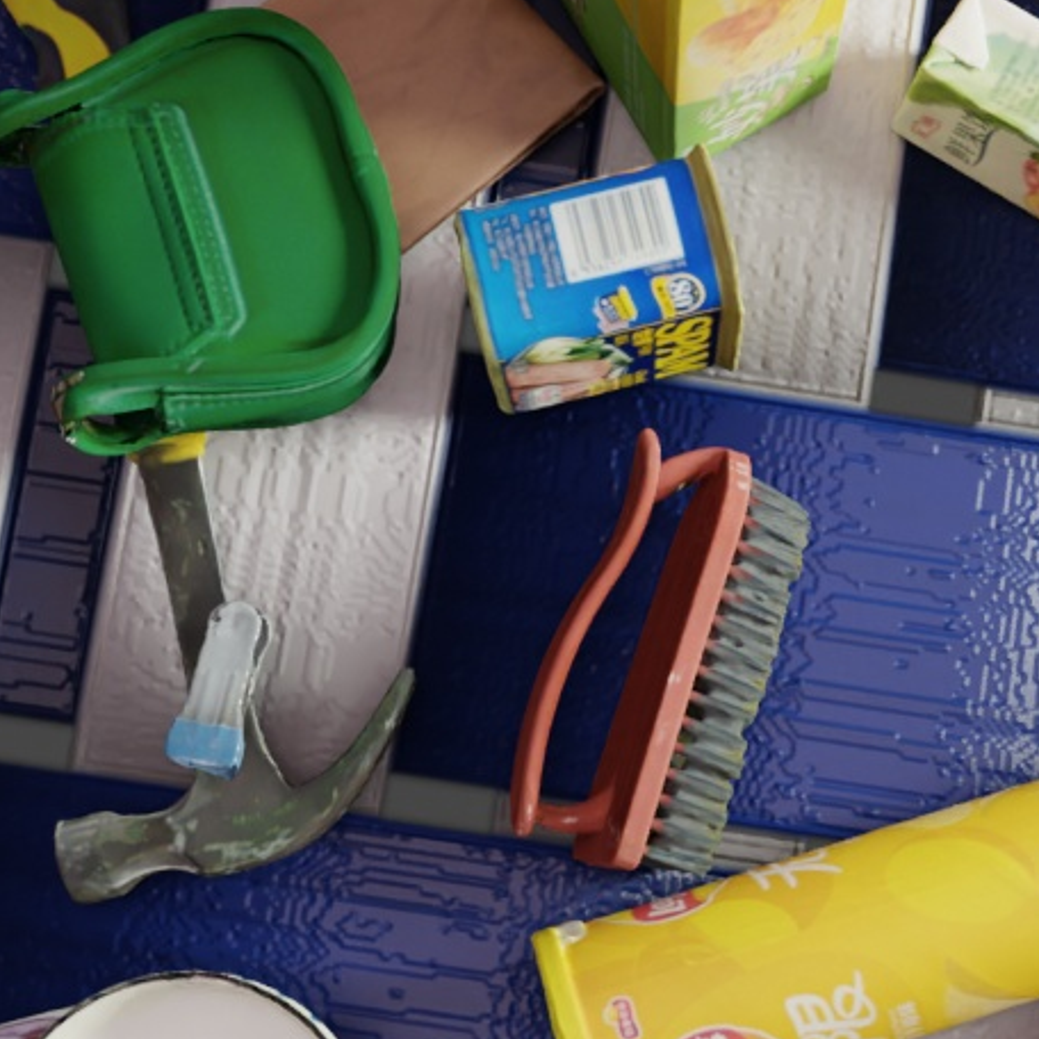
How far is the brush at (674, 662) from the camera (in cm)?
69.1
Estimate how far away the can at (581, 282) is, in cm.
68.7
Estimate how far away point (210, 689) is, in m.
0.662
